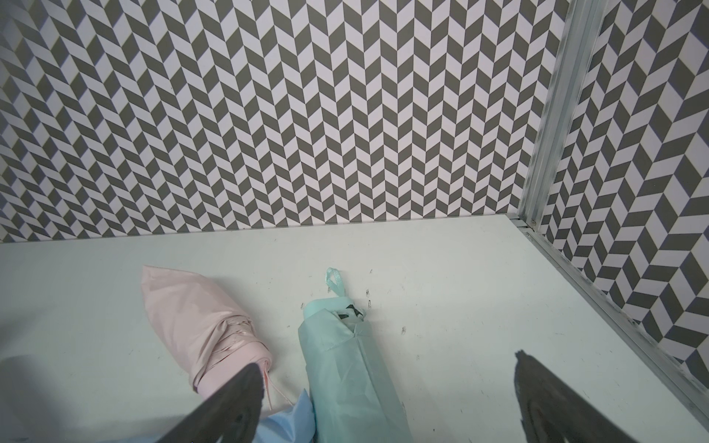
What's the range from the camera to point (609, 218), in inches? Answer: 13.2 inches
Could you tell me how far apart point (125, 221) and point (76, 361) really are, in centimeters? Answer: 32.7 centimeters
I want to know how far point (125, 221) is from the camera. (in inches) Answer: 19.1 inches
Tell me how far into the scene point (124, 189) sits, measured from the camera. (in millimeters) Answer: 458 millimeters
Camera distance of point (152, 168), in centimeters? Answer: 44.4 centimeters
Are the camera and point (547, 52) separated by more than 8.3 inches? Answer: yes
